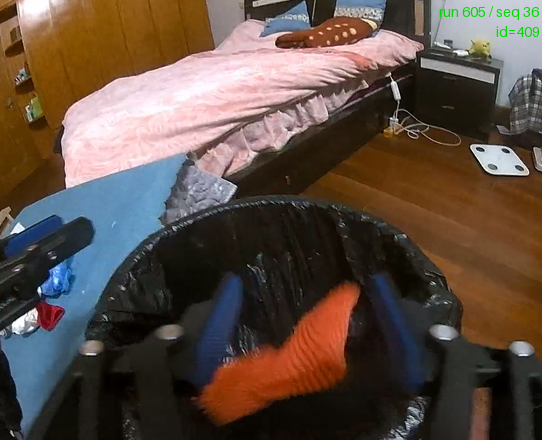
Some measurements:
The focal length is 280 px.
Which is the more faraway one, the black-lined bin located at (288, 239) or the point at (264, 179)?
the point at (264, 179)
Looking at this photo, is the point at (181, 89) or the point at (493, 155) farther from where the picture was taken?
the point at (493, 155)
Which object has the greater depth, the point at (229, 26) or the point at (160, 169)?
the point at (229, 26)
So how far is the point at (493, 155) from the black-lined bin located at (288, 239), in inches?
about 55.2 inches
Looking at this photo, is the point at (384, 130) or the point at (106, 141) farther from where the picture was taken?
the point at (384, 130)
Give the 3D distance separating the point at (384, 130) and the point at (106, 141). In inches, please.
about 54.8 inches
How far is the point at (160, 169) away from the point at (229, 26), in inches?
about 123.4 inches
